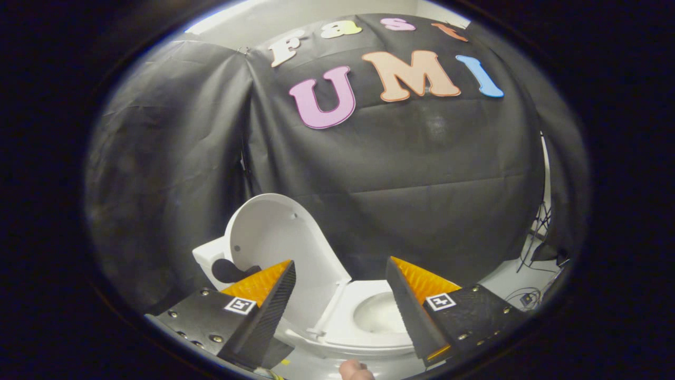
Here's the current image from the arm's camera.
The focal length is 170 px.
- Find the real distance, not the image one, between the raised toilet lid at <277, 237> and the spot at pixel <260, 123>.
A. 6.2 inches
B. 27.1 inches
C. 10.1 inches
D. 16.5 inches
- B
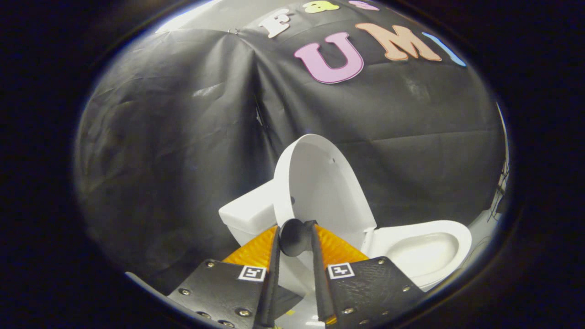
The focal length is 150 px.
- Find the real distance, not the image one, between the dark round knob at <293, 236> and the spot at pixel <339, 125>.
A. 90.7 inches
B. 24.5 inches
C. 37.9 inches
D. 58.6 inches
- B
